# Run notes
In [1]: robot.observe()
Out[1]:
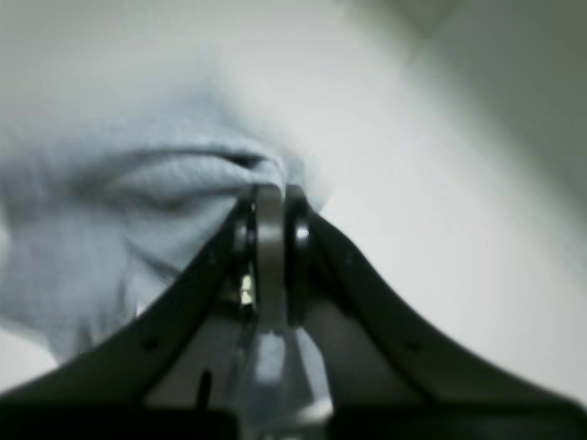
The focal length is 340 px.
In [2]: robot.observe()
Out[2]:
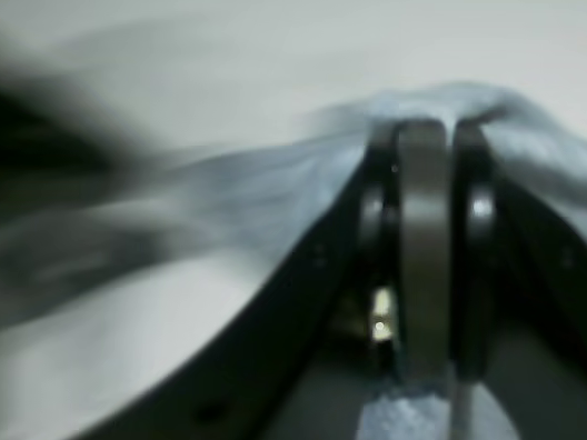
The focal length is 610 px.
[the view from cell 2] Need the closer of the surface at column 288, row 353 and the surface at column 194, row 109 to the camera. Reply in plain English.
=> Comparing the surface at column 288, row 353 and the surface at column 194, row 109, the smaller distance from the camera belongs to the surface at column 288, row 353.
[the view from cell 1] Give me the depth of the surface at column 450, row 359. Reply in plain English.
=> The surface at column 450, row 359 is at a depth of 2.2 in.
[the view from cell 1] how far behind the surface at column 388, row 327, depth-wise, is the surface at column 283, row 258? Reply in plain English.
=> The front-to-back separation from the surface at column 388, row 327 back to the surface at column 283, row 258 is 1.3 in.
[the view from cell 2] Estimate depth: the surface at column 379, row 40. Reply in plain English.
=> From where the picture was taken, the surface at column 379, row 40 is about 14.0 in away.
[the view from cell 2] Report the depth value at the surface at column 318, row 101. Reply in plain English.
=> The distance between the lens and the surface at column 318, row 101 is 13.6 in.
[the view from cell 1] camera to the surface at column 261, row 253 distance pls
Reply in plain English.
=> The range from the camera to the surface at column 261, row 253 is 3.7 in.
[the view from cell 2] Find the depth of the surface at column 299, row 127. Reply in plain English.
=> The surface at column 299, row 127 sits 13.3 in from the camera.
